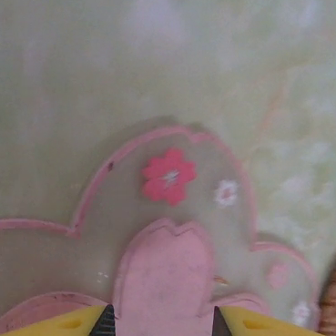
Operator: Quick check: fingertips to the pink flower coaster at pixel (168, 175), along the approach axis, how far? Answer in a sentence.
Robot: Projected onto the approach axis, the distance from the fingertips to the pink flower coaster at pixel (168, 175) comes to 0.033 meters.
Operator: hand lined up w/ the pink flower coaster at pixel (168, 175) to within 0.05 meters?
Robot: Yes
